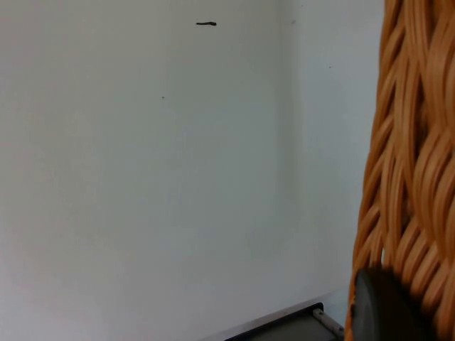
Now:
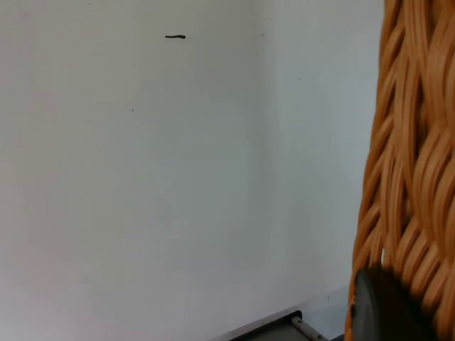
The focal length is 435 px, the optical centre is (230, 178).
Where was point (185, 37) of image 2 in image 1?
[216, 24]
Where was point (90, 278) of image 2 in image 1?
[117, 262]
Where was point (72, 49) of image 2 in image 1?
[105, 34]
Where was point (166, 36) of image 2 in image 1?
[197, 23]
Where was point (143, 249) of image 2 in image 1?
[169, 235]
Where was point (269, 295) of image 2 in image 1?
[291, 286]
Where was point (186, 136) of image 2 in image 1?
[214, 123]
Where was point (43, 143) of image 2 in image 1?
[75, 127]
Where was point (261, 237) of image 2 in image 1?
[286, 228]
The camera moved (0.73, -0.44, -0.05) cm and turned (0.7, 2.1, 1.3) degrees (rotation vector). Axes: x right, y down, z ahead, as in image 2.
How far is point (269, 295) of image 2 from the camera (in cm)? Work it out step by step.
Same point in image 1: (291, 286)
Lens distortion: small
Without the rotation = (291, 286) rotated by (-0.7, -2.1, -1.3) degrees = (277, 290)
Parallax in x = 277 − 269 = 8 px, too small to triangulate
Estimated depth ≈ 38.3 cm
